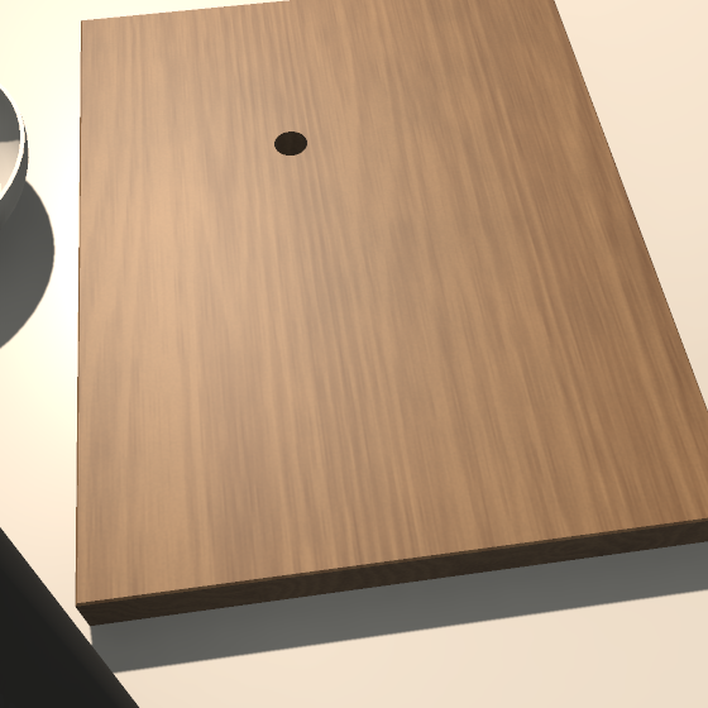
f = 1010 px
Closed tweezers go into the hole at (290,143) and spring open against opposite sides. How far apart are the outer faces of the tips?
roughly 0.9cm
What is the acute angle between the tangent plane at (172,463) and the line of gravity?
roughly 90 deg
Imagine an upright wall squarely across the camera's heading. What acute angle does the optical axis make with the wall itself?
roughly 32 deg
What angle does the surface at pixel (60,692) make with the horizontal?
roughly 90 deg
